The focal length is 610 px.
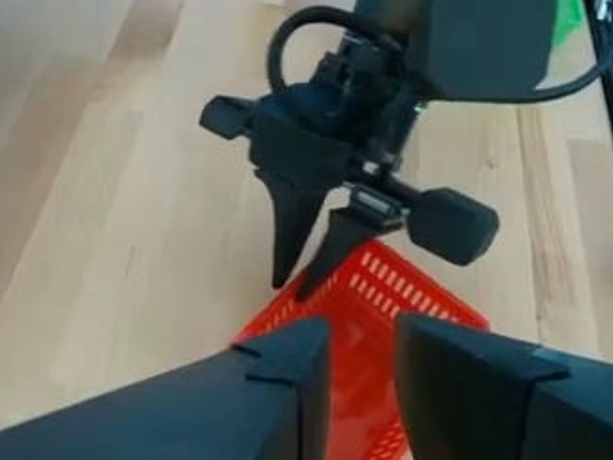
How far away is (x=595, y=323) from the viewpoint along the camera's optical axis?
468 millimetres

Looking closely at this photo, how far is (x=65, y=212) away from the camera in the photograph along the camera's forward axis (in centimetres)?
45.1

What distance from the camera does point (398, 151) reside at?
0.358 meters

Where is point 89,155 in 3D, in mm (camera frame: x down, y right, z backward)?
(-59, -173, -484)

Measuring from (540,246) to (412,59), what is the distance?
0.284 meters

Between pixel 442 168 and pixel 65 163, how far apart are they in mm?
313

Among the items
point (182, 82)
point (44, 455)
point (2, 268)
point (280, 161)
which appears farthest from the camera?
point (182, 82)

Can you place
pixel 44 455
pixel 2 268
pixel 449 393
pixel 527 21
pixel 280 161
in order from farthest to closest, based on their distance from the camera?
1. pixel 2 268
2. pixel 280 161
3. pixel 527 21
4. pixel 449 393
5. pixel 44 455

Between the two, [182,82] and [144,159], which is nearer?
[144,159]

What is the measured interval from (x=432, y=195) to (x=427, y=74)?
0.275ft

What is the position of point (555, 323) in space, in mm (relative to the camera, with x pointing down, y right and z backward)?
(71, 189, -462)

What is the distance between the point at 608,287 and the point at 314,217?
10.33 inches

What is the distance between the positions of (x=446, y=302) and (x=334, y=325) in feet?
0.259

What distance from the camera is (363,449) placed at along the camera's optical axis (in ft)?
1.242

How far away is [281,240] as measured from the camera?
0.390 meters

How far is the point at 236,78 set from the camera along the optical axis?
559mm

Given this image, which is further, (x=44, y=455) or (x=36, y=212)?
(x=36, y=212)

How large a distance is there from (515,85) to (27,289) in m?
0.333

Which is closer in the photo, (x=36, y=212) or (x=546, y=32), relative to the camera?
(x=546, y=32)

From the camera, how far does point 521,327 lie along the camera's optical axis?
1.497 ft

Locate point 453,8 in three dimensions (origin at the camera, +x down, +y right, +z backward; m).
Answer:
(-0.094, 0.062, -0.262)

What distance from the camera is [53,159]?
47.7 cm

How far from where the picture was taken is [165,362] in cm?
39.8
